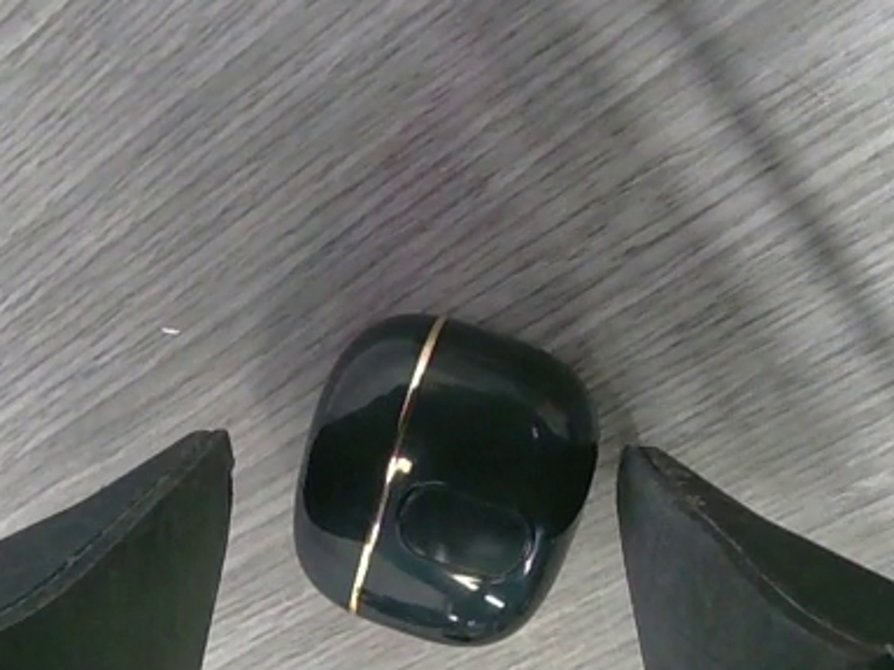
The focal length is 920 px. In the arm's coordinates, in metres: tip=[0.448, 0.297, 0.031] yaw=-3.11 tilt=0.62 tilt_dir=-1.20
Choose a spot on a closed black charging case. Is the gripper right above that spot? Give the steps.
Closed black charging case: at (443, 473)
Where the gripper would land: (421, 474)
Gap right in the picture ≈ 0.006 m
Gap up in the picture ≈ 0.005 m
Picture right, in the arm's axes = (cos(yaw), sin(yaw)) = (cos(-3.11), sin(-3.11)) = (-1.000, -0.032)
Picture up, in the arm's axes = (-sin(yaw), cos(yaw)) = (0.032, -1.000)
Move = gap right · picture right + gap up · picture up = 0.006 · (-1.000, -0.032) + 0.005 · (0.032, -1.000) = (-0.006, -0.005) m
Goal = tip + move = (0.448, 0.297) + (-0.006, -0.005) = (0.442, 0.292) m
Distance to move = √((-0.006)² + (-0.005)²) = 0.008 m
Lined up (within 0.02 m)? 0.008 < 0.02, so yes
